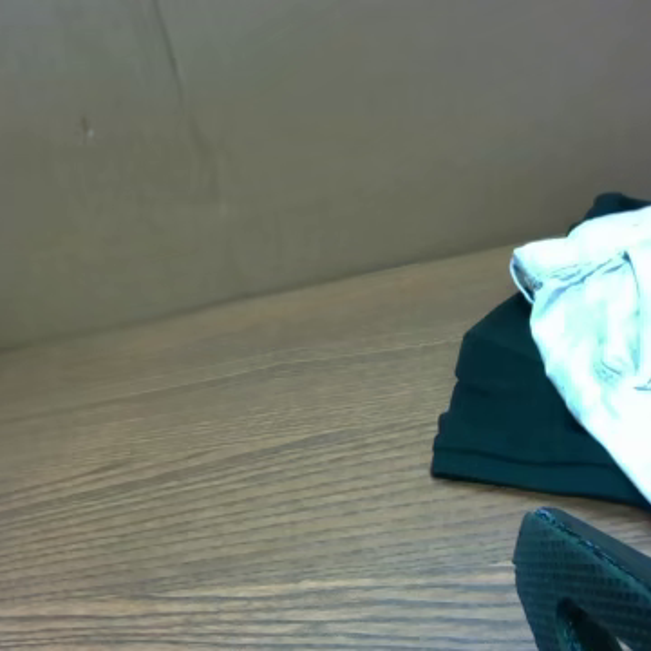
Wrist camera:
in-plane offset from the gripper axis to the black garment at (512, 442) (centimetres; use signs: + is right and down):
[15.5, 13.1]
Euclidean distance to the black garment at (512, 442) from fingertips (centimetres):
29.1
